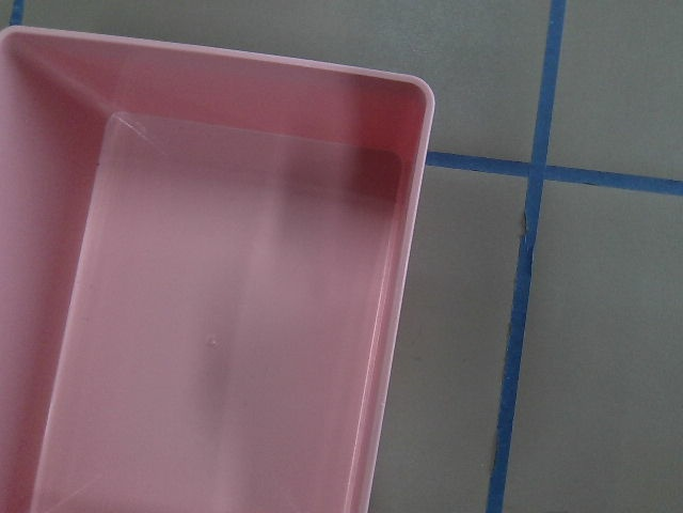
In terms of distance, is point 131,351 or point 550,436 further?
point 131,351

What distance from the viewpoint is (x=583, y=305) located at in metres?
0.333

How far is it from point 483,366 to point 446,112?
178 mm

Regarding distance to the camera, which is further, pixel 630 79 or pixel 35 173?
pixel 630 79

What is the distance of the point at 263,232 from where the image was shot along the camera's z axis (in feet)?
1.154

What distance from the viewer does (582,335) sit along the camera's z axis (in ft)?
1.088

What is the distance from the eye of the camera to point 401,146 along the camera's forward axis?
331mm

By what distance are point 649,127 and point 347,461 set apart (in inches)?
12.12

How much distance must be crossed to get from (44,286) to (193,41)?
0.205 meters

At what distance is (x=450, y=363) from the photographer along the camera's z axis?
0.337 metres

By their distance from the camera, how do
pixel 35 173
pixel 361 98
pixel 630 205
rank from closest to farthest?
pixel 361 98 < pixel 35 173 < pixel 630 205

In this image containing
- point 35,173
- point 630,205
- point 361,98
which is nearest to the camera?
point 361,98

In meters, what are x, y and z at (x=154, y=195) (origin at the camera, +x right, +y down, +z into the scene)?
(-0.137, -0.043, 0.360)

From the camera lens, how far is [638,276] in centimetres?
33.1

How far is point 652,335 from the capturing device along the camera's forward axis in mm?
328

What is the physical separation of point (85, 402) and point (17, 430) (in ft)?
0.142

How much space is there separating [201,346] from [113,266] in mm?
87

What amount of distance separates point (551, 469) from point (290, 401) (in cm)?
18.0

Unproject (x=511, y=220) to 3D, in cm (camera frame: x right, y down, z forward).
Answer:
(11.6, -2.4, 34.1)

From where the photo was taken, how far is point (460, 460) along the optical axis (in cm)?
33.3

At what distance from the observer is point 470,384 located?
1.101 ft

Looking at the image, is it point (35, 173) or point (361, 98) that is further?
point (35, 173)

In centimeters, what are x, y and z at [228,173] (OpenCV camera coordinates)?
(-8.2, -5.9, 35.7)
